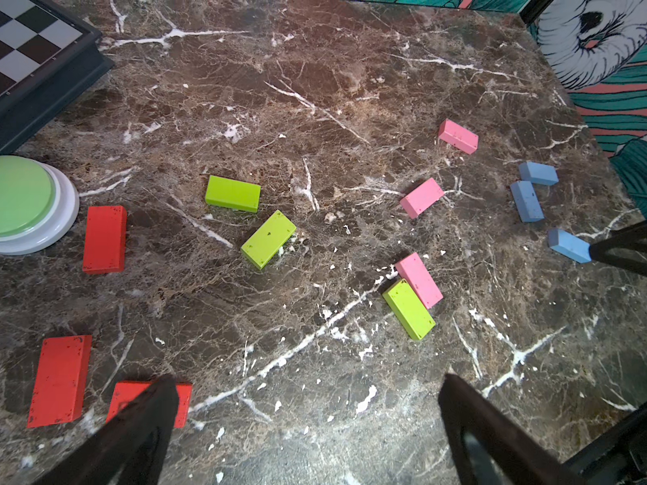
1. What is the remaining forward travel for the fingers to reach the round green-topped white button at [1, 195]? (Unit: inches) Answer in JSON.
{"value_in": 6}
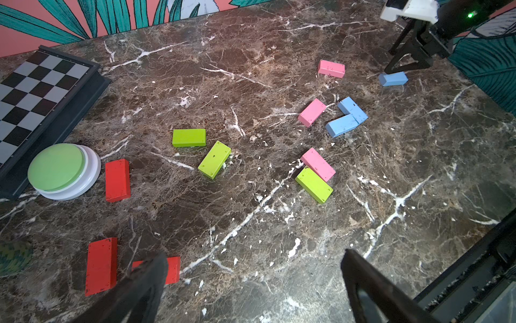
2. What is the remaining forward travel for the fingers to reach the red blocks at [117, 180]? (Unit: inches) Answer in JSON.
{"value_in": 7}
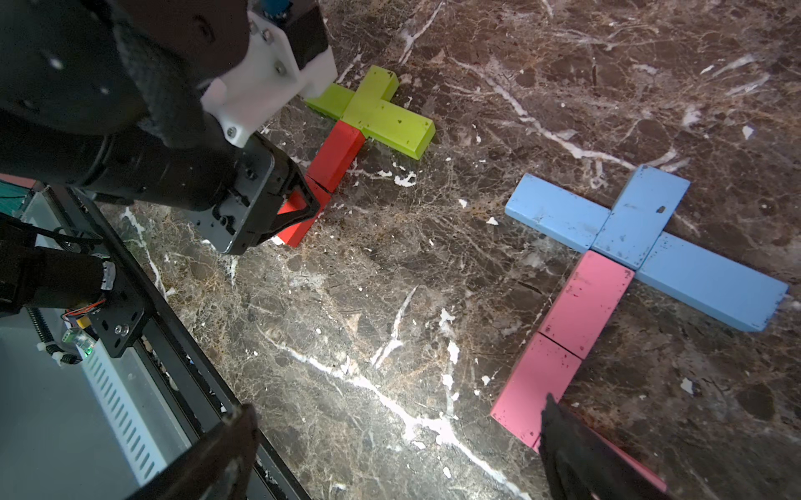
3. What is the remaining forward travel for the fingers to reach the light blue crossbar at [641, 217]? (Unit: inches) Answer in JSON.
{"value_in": 4}
